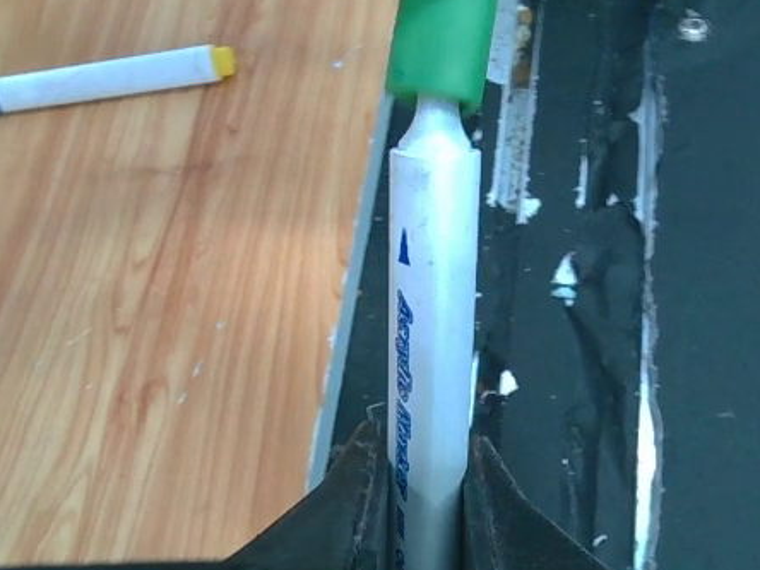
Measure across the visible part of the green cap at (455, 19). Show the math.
Actual size ≈ 1.2 cm
Edge pixels: (397, 10), (491, 25)
Size in the image = sqrt((491 - 397)^2 + (25 - 10)^2) = 95 px
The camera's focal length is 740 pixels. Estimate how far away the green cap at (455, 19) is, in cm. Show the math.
Distance from the camera = focal length * actual size / size in the image = 740 * 1.2 / 95 = 9.3 cm
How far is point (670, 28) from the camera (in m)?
0.268
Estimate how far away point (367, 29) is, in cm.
28.5
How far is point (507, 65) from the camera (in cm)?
27.4
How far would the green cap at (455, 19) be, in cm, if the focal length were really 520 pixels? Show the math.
Distance from the camera = focal length * actual size / size in the image = 520 * 1.2 / 95 = 6.6 cm
